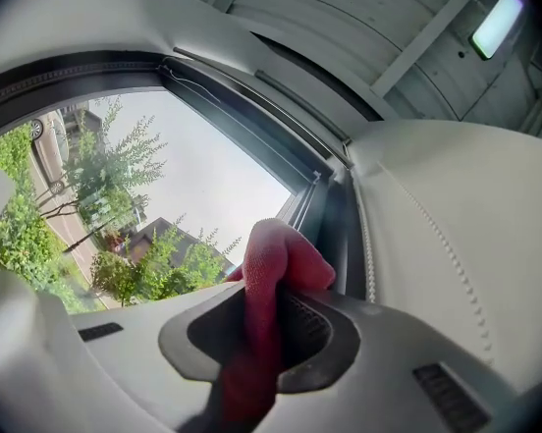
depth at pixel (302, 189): 37 centimeters
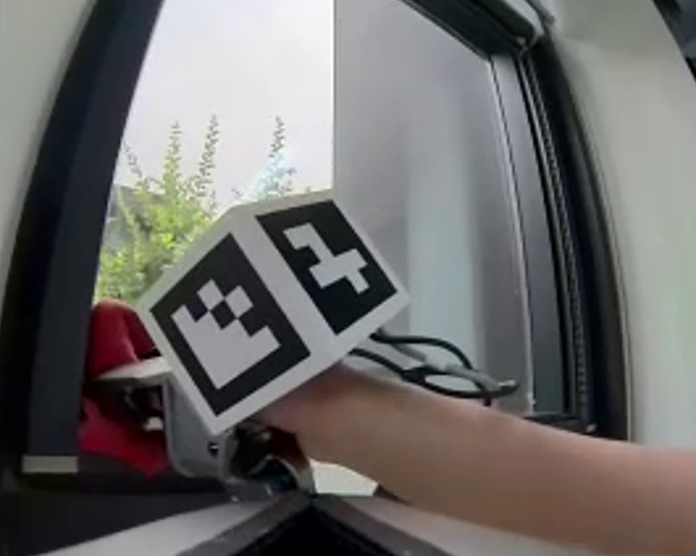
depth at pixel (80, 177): 22 centimeters
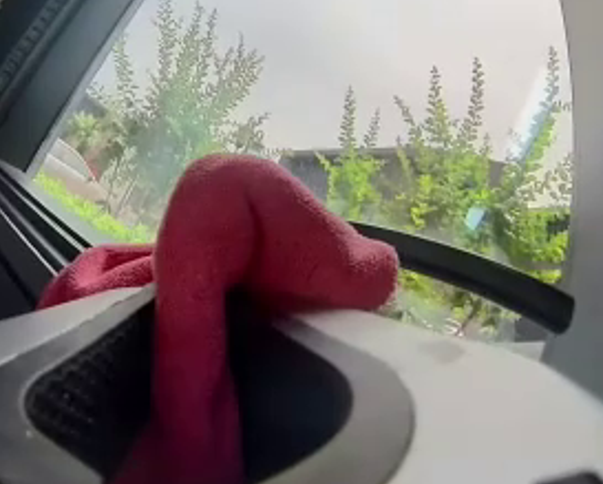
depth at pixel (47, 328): 7 centimeters
